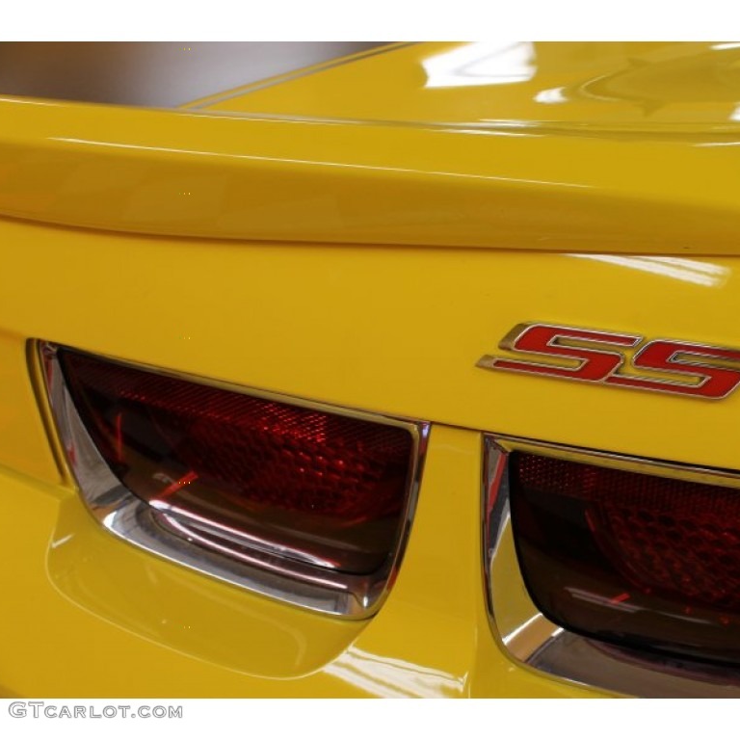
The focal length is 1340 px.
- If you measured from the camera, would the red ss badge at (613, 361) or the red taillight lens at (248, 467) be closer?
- the red ss badge
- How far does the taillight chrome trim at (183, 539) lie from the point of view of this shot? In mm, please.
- roughly 800mm
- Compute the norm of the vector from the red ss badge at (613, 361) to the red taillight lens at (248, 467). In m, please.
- roughly 0.252m
